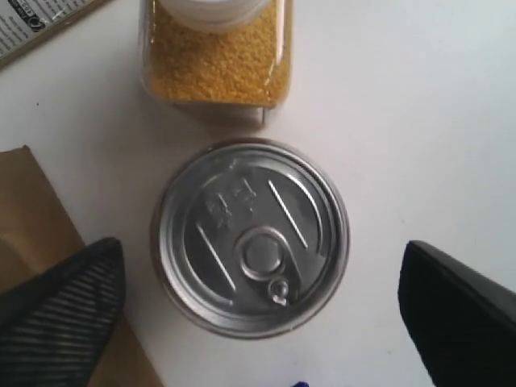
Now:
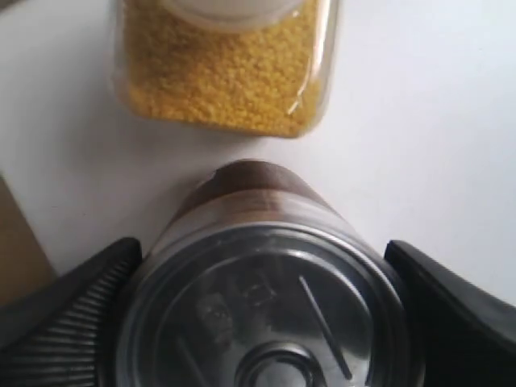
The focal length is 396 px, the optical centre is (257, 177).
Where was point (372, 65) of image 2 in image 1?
[347, 62]
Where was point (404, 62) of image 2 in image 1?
[374, 57]
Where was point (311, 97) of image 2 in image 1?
[282, 79]
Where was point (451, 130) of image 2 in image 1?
[419, 111]
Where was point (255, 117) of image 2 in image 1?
[243, 95]
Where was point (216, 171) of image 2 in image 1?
hidden
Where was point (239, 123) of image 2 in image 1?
[232, 100]
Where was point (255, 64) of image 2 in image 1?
[240, 56]
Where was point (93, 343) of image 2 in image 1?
on the gripper
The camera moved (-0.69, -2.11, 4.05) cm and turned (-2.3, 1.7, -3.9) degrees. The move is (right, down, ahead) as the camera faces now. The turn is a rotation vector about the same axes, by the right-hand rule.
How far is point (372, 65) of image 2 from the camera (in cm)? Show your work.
Same point in image 1: (347, 62)
Lens distortion: small
With the camera's turn undone = (347, 62) rotated by (2.3, -1.7, 3.9) degrees = (344, 51)
Disparity in x = 344 - 372 = -28 px
Pixels from centre = 344 - 257 = 87 px
Depth = (focal length · move right - pixels from centre · move ahead) / disparity = (396 · (-0.69) - 87 · 4.05) / (-28) = (-273.24 - 352.35) / (-28) = -625.59 / (-28) = 22.3 cm
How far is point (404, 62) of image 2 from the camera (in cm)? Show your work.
Same point in image 1: (374, 57)
Lens distortion: small
With the camera's turn undone = (374, 57) rotated by (2.3, -1.7, 3.9) degrees = (371, 48)
Disparity in x = 371 - 404 = -33 px
Pixels from centre = 371 - 257 = 114 px
Depth = (focal length · move right - pixels from centre · move ahead) / disparity = (396 · (-0.69) - 114 · 4.05) / (-33) = (-273.24 - 461.7) / (-33) = -734.94 / (-33) = 22.3 cm
